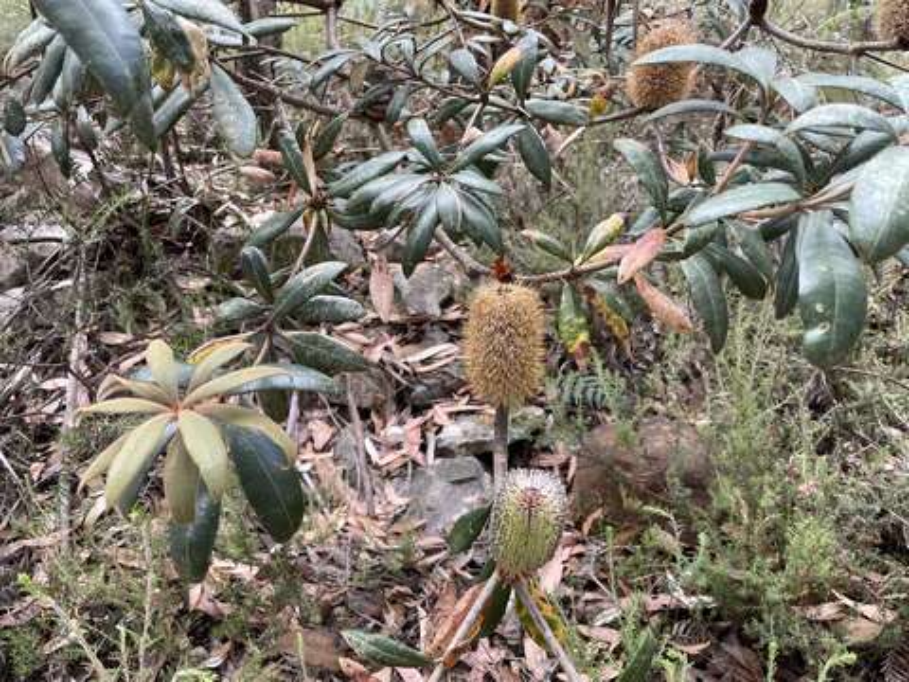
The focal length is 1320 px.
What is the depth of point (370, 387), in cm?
192.1
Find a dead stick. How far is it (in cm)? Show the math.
Location: (360, 451)
Opposite edges: (347, 377), (372, 516)
Span in the image = √((372 - 347)² + (516 - 377)²) = 141 px
Actual span ≈ 18.6 cm
Depth = focal length · actual span / span in the image = 1320 · 18.6 / 141 = 174.1 cm
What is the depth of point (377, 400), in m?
1.93
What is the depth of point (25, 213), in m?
2.05
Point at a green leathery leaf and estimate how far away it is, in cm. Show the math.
Location: (828, 290)
Opposite edges: (820, 211), (834, 364)
Span in the image = √((834 - 820)² + (364 - 211)²) = 154 px
Actual span ≈ 12.1 cm
Depth = focal length · actual span / span in the image = 1320 · 12.1 / 154 = 103.7 cm
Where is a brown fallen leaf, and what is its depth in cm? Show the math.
Location: (381, 288)
Opposite edges: (379, 254), (385, 321)
Span in the image = √((385 - 379)² + (321 - 254)²) = 67 px
Actual span ≈ 7.6 cm
Depth = focal length · actual span / span in the image = 1320 · 7.6 / 67 = 149.7 cm
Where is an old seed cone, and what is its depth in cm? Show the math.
Location: (504, 343)
Opposite edges: (504, 406), (506, 285)
Span in the image = √((506 - 504)² + (406 - 285)²) = 121 px
Actual span ≈ 11.6 cm
Depth = focal length · actual span / span in the image = 1320 · 11.6 / 121 = 126.5 cm
